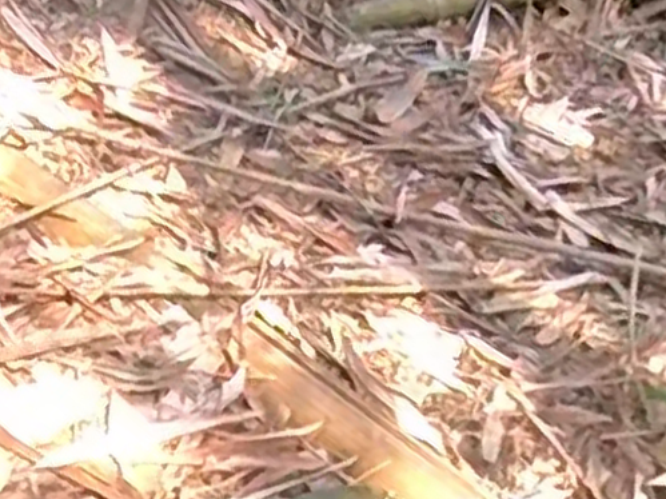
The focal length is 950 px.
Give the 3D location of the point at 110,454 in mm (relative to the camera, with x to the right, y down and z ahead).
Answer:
(-235, 216, 986)

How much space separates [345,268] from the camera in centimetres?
130.7

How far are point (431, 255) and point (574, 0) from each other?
830 mm

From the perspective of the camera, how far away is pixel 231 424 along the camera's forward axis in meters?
1.05

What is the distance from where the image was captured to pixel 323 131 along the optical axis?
1573 millimetres

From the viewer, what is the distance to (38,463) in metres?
0.97

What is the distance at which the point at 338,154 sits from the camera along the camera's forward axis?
5.032 ft

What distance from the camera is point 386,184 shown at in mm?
1482

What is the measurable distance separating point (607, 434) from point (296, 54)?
2.907ft

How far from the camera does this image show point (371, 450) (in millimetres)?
1024

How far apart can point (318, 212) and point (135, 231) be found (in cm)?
27.8

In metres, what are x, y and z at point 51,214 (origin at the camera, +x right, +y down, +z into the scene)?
(-0.385, -0.049, 1.280)

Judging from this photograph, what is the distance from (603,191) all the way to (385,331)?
1.750 ft

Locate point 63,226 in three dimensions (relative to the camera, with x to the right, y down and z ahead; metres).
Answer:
(-0.362, -0.032, 1.259)

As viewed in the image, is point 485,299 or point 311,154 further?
point 311,154

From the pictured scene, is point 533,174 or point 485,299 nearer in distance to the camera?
point 485,299

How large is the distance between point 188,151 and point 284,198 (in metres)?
0.17

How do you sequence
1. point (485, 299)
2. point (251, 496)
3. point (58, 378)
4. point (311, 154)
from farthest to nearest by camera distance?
1. point (311, 154)
2. point (485, 299)
3. point (58, 378)
4. point (251, 496)

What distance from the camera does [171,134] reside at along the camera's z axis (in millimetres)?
1477

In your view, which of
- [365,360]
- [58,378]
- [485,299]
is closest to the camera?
[58,378]

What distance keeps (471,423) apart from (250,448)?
28.5cm

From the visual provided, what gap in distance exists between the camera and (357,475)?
3.306ft

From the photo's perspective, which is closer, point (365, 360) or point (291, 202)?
point (365, 360)
